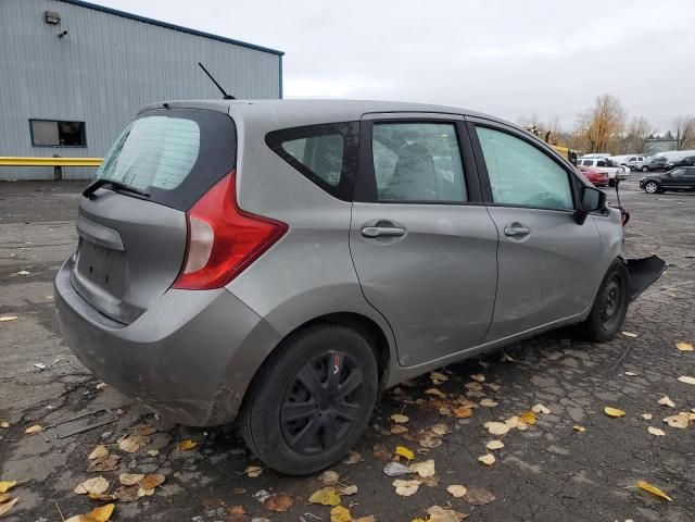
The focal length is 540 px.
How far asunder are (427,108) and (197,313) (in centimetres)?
178

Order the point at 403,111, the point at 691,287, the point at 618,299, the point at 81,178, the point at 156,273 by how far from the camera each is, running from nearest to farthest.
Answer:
the point at 156,273, the point at 403,111, the point at 618,299, the point at 691,287, the point at 81,178

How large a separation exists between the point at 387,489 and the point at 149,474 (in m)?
1.11

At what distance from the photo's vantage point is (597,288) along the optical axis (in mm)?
4074

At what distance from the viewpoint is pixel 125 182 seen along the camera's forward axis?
2.58 meters

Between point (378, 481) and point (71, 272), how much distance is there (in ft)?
6.44

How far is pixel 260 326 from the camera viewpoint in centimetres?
217

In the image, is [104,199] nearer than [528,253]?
Yes

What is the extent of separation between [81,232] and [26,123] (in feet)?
75.8

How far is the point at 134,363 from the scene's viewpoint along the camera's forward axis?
220 centimetres

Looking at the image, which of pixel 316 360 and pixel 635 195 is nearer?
pixel 316 360

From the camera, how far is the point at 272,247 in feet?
7.30

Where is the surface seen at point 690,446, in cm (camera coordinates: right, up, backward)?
(180, -97, -284)

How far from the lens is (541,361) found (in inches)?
157

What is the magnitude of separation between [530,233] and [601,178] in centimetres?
3233

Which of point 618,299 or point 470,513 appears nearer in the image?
point 470,513

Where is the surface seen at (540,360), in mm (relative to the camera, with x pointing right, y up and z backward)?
(1433, -739, -4008)

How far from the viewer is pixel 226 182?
2.20 m

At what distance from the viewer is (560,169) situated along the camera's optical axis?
12.3 ft

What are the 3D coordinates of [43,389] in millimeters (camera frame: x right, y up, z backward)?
(-1890, -801, -3357)

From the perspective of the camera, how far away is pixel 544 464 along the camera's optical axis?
2.67 metres

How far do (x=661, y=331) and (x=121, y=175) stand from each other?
445cm

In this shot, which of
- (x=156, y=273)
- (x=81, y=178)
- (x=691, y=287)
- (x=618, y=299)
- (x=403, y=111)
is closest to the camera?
(x=156, y=273)
